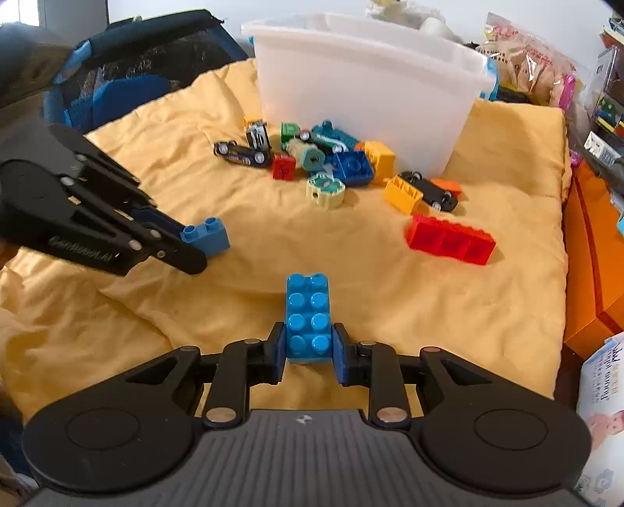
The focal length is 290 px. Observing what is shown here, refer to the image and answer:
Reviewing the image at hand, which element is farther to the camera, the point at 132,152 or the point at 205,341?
the point at 132,152

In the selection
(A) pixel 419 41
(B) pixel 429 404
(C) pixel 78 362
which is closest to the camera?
(B) pixel 429 404

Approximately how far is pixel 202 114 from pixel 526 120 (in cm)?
48.2

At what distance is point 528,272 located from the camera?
0.21 meters

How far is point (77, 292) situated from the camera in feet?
0.56

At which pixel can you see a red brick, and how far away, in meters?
[451,238], 0.209 meters

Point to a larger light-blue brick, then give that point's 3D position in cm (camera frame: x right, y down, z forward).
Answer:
(307, 318), at (-0.1, 2.7, 14.1)

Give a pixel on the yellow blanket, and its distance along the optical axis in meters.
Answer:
(273,241), 0.220 meters

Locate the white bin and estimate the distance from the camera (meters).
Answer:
[369, 85], 0.237 meters

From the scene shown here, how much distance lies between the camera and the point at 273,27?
8.80 inches

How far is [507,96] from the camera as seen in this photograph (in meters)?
0.39

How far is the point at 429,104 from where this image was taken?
221 millimetres

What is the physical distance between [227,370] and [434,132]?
0.27m

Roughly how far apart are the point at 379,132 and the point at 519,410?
0.932ft

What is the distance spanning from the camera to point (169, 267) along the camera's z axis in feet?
0.64

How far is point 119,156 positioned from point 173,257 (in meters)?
0.23

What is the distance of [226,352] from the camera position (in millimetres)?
88

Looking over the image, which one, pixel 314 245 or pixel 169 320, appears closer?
pixel 169 320

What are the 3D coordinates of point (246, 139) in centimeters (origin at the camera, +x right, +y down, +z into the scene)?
(-7.1, -14.0, 30.6)

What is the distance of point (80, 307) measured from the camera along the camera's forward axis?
0.16m

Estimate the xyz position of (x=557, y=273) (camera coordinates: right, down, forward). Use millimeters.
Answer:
(238, 10, 204)
